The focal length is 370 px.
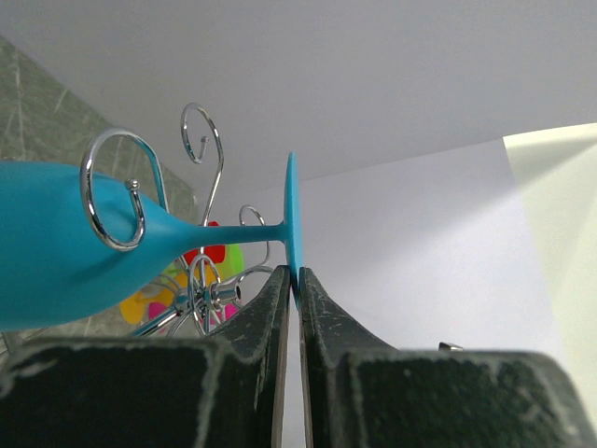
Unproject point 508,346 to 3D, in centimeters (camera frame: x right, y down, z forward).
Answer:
(50.9, 29.0, 87.0)

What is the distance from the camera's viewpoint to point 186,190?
100.8cm

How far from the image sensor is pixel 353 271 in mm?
962

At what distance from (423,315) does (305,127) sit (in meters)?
0.54

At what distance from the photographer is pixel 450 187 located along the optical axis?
0.97 m

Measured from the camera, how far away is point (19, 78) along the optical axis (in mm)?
516

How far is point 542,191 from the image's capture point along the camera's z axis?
0.95 meters

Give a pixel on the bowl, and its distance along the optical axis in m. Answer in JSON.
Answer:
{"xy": [56, 247], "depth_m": 0.146}

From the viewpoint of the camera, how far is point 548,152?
966 mm

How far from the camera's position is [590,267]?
903mm

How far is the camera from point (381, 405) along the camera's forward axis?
3.5 cm

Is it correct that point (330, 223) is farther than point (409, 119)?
Yes

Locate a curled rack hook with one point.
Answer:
(86, 177)

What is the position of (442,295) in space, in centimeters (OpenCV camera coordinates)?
(36.4, 17.3, 91.2)

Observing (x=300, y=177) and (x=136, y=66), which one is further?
(x=300, y=177)

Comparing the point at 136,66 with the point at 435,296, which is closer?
the point at 136,66

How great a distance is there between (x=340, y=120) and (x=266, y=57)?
0.25m

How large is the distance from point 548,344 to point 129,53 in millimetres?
1069

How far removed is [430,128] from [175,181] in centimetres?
65.2
